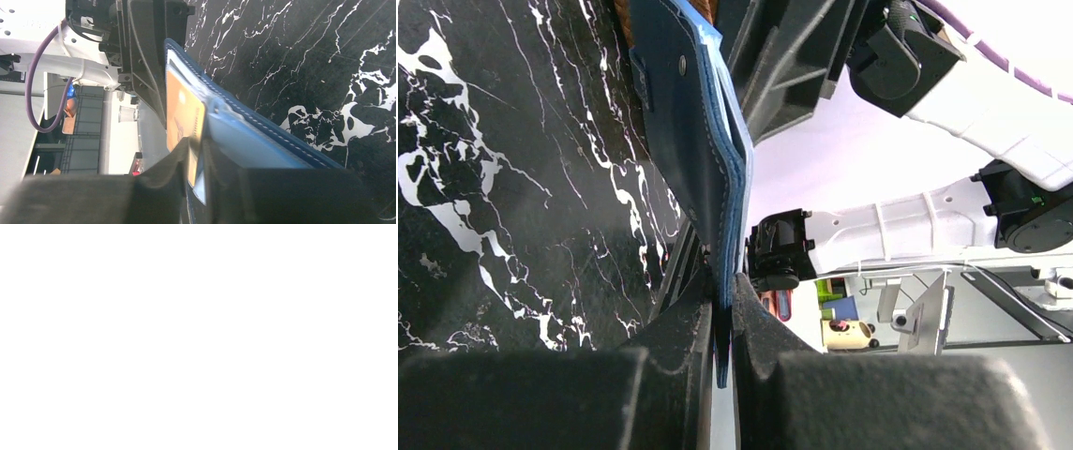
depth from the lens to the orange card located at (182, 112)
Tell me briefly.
Looks like 5.9 inches.
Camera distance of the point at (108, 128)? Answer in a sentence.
I'd estimate 99.4 inches.
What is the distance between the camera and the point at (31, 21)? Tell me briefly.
11.6 inches from the camera.
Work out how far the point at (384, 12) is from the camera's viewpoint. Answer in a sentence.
It's 5.5 inches away.
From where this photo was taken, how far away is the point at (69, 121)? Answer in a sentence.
The point at (69, 121) sits about 95.3 inches away.
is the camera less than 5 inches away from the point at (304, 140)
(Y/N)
N
